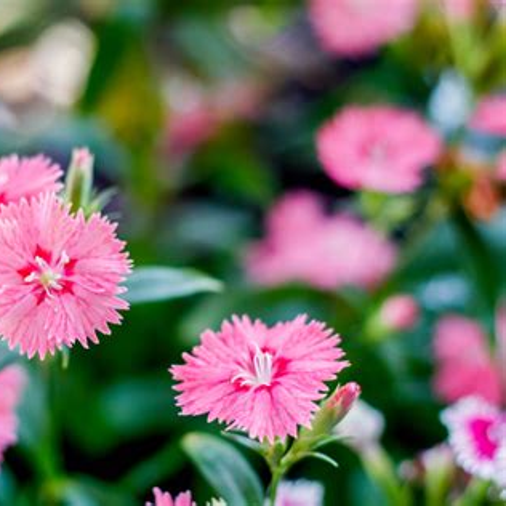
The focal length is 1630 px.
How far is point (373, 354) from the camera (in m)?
0.457
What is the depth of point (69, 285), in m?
0.306
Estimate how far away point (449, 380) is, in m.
0.473
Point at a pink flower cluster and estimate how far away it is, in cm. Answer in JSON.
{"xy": [16, 255], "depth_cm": 30.6}
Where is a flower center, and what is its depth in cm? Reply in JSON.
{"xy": [48, 273], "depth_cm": 30.6}
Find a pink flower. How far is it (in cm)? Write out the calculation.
Pixel: (260, 375)
Edge pixels: (175, 388), (346, 362)
Span in the image = √((346 − 175)² + (388 − 362)²) = 173 px
Actual span ≈ 3.3 cm
Distance = focal length × actual span / span in the image = 1630 × 3.3 / 173 = 31.1 cm
